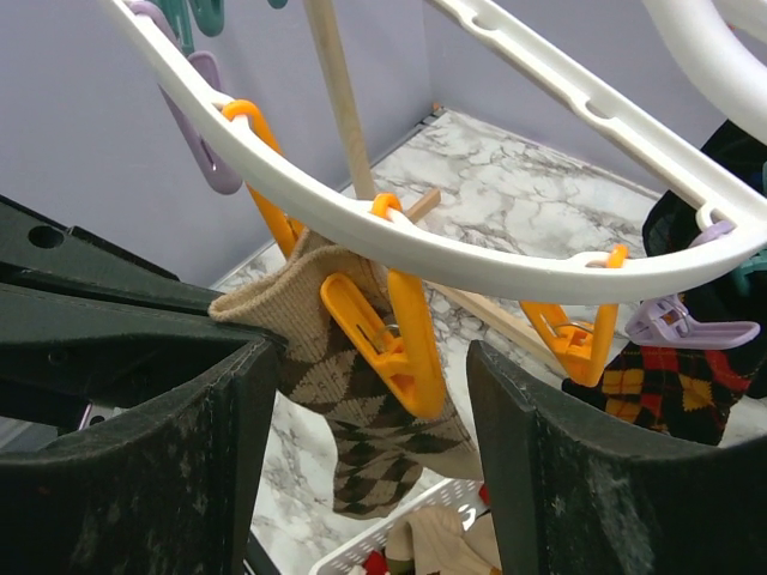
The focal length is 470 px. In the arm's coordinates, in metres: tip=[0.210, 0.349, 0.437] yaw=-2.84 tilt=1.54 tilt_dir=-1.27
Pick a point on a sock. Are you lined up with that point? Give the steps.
Sock: pixel (385, 443)
Spot straight below the gripper: (373, 364)
Error right in the image ~ -0.007 m (as if seen from straight overhead; perspective puts the point's pixel right of the landing spot)
Error up in the image ~ 0.000 m
Image right, in the arm's axes = (cos(yaw), sin(yaw)) = (cos(-2.84), sin(-2.84)) = (-0.955, -0.297)
Image up, in the arm's axes = (-sin(yaw), cos(yaw)) = (0.297, -0.955)
Move = error right * image right + error up * image up = -0.007 * (-0.955, -0.297) + 0.000 * (0.297, -0.955) = (0.007, 0.002) m
New position = tip + move = (0.210, 0.349) + (0.007, 0.002) = (0.217, 0.351) m
Distance to move = sqrt(0.007**2 + 0.002**2) = 0.007 m
Lined up (within 0.02 m)? 0.007 < 0.02, so yes
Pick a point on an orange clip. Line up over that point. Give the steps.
Orange clip: pixel (405, 358)
Spot straight below the gripper: (373, 364)
Error right in the image ~ 0.012 m
Error up in the image ~ -0.002 m
Image right, in the arm's axes = (cos(yaw), sin(yaw)) = (cos(-2.84), sin(-2.84)) = (-0.955, -0.297)
Image up, in the arm's axes = (-sin(yaw), cos(yaw)) = (0.297, -0.955)
Move = error right * image right + error up * image up = 0.012 * (-0.955, -0.297) + (-0.002) * (0.297, -0.955) = (-0.012, -0.002) m
New position = tip + move = (0.210, 0.349) + (-0.012, -0.002) = (0.198, 0.347) m
Distance to move = sqrt((-0.012)**2 + (-0.002)**2) = 0.012 m
Lined up to begin with (within 0.02 m)? 0.012 < 0.02, so yes
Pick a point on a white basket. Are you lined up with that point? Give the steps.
White basket: pixel (457, 494)
Spot straight below the gripper: (373, 364)
Error right in the image ~ 0.016 m
Error up in the image ~ 0.055 m (as if seen from straight overhead; perspective puts the point's pixel below the landing spot)
Image right, in the arm's axes = (cos(yaw), sin(yaw)) = (cos(-2.84), sin(-2.84)) = (-0.955, -0.297)
Image up, in the arm's axes = (-sin(yaw), cos(yaw)) = (0.297, -0.955)
Move = error right * image right + error up * image up = 0.016 * (-0.955, -0.297) + 0.055 * (0.297, -0.955) = (0.001, -0.057) m
New position = tip + move = (0.210, 0.349) + (0.001, -0.057) = (0.211, 0.292) m
Distance to move = sqrt(0.001**2 + (-0.057)**2) = 0.057 m
Lined up (within 0.02 m)? 0.057 >= 0.02, so no
